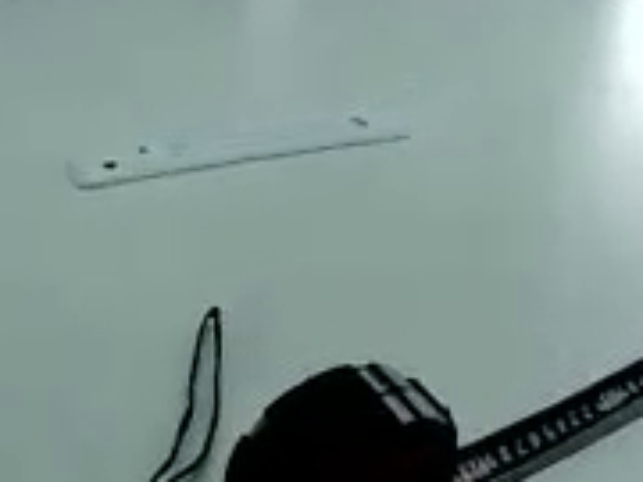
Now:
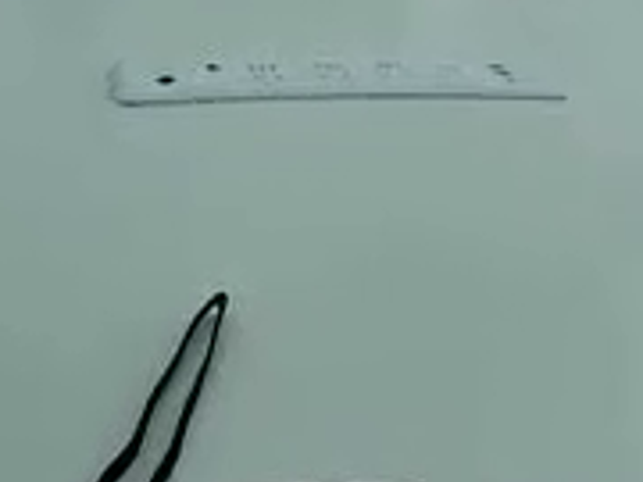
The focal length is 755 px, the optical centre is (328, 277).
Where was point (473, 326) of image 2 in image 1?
[382, 304]
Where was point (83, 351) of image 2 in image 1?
[129, 359]
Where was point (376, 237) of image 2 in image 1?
[300, 257]
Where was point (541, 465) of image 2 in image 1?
[448, 380]
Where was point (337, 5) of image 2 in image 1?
[217, 84]
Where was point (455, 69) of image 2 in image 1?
[322, 125]
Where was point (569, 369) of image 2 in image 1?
[453, 321]
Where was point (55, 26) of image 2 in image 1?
out of view
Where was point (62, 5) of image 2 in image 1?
out of view
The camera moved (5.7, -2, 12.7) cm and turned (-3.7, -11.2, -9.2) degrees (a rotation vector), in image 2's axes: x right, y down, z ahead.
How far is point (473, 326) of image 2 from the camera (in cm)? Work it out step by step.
In image 1: (382, 304)
Lens distortion: small
Without the rotation = (382, 304) rotated by (3.7, 11.2, 9.2) degrees = (532, 276)
Disparity in x = 532 - 473 = 59 px
Pixels from centre = 532 - 328 = 204 px
Depth = (focal length · move right - pixels from centre · move ahead) / disparity = (755 · 5.7 - 204 · 12.7) / 59 = (4303.5 - 2590.8) / 59 = 1712.7 / 59 = 29.0 cm
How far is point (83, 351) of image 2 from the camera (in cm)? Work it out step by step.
In image 1: (129, 359)
Lens distortion: too large to triangulate
Depth ≈ 25.6 cm
